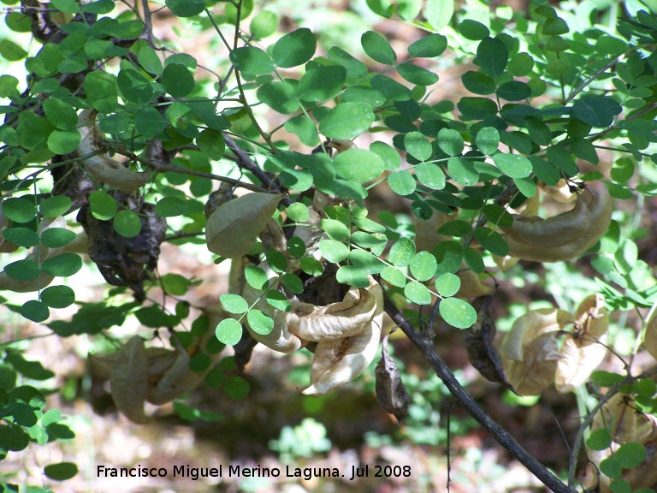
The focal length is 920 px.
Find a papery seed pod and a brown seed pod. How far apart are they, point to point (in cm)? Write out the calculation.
Papery seed pod: at (336, 315), depth ≈ 46.8 cm
Brown seed pod: at (103, 160), depth ≈ 47.5 cm
Gap in the image plane ≈ 14.5 cm
Depth gap = 47.5 - 46.8 = 0.7 cm
Total distance = √(gap in the image plane² + depth gap²) = √(14.5² + 0.7²) = 14.5 cm
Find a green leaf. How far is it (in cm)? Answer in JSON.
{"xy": [346, 121], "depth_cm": 41.7}
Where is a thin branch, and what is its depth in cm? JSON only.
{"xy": [185, 170], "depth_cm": 46.1}
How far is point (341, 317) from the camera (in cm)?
46.5
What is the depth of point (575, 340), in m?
0.580
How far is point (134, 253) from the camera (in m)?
0.523
